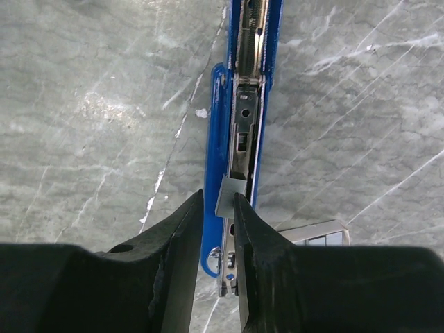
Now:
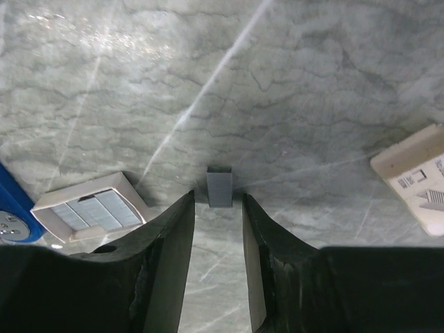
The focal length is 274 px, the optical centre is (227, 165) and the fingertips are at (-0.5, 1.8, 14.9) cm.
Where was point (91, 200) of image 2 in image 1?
[319, 239]
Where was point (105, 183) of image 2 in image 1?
[332, 227]
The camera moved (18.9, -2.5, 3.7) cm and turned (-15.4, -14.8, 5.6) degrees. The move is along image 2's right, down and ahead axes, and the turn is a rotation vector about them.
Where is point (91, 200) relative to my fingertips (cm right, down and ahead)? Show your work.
In image 1: (319, 239)
Lens distortion: small
With the camera's turn undone = (319, 239) rotated by (15.4, 14.8, -5.6) degrees = (407, 154)
Shift in x = 407 − 91 = 316 px
Pixels from centre = 407 − 227 = 180 px
Depth = (focal length × move right − pixels from centre × move ahead) ÷ shift = (274 × 18.9 − 180 × 3.7) ÷ 316 = (5178.6 − 666) ÷ 316 = 4512.6 ÷ 316 = 14.3 cm
Right of the camera = (x − centre x) × depth ÷ focal length = (91 − 227) × 14.3 ÷ 274 = -7.1 cm
Down from the camera = (y − centre y) × depth ÷ focal length = (200 − 165) × 14.3 ÷ 274 = 1.8 cm
Offset = (right, down, depth) − fingertips = (-7.1, 1.8, 14.3) − (-0.5, 1.8, 14.9) = (-6.6, 0.0, -0.6) cm
Between the fingers? no
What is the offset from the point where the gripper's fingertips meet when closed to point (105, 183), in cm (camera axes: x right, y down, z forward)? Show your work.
In image 1: (332, 227)
Lens distortion: small
With the camera's turn undone = (332, 227) rotated by (15.4, 14.8, -5.6) degrees = (424, 140)
Shift in x = 424 − 105 = 319 px
Pixels from centre = 424 − 227 = 197 px
Depth = (focal length × move right − pixels from centre × move ahead) ÷ shift = (274 × 18.9 − 197 × 3.7) ÷ 319 = (5178.6 − 728.9) ÷ 319 = 4449.7 ÷ 319 = 13.9 cm
Right of the camera = (x − centre x) × depth ÷ focal length = (105 − 227) × 13.9 ÷ 274 = -6.2 cm
Down from the camera = (y − centre y) × depth ÷ focal length = (183 − 165) × 13.9 ÷ 274 = 0.9 cm
Offset = (right, down, depth) − fingertips = (-6.2, 0.9, 13.9) − (-0.5, 1.8, 14.9) = (-5.7, -0.9, -1.0) cm
Between the fingers? no
